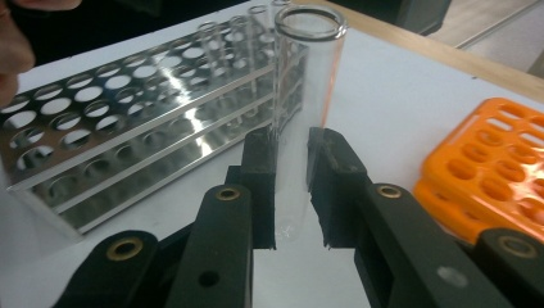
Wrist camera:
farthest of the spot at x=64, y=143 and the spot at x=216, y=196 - The spot at x=64, y=143
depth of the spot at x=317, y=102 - 69 millimetres
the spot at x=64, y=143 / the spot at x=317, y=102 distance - 184 millimetres
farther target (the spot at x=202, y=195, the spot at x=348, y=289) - The spot at x=202, y=195
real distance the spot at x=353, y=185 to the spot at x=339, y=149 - 14 millimetres
